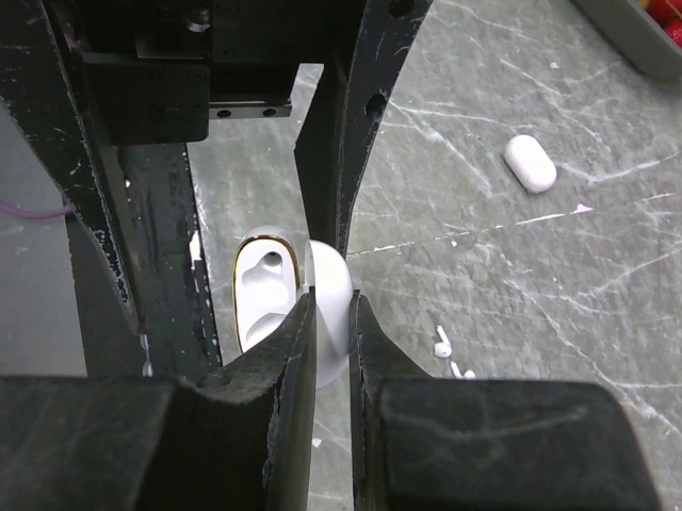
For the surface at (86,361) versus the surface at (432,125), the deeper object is the surface at (432,125).
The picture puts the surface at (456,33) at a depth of 0.486 m.
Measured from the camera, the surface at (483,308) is 0.443 m away.
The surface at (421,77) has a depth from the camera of 0.471 m.
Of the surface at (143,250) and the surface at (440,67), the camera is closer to the surface at (143,250).
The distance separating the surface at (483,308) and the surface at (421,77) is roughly 0.266 m.
